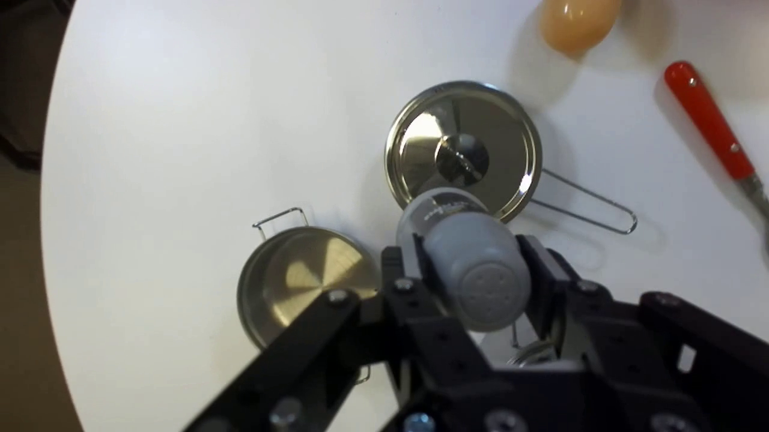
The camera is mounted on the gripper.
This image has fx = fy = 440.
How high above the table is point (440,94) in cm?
approximately 2.5 cm
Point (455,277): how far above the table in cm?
approximately 18.2 cm
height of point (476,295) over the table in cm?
approximately 18.4 cm
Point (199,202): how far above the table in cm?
approximately 0.0 cm
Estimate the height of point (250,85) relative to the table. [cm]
approximately 0.0 cm
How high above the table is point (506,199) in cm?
approximately 2.4 cm
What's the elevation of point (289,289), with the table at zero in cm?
approximately 2.3 cm
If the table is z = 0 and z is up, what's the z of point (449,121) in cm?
approximately 2.4 cm
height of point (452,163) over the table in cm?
approximately 2.4 cm
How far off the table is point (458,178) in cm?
approximately 2.3 cm
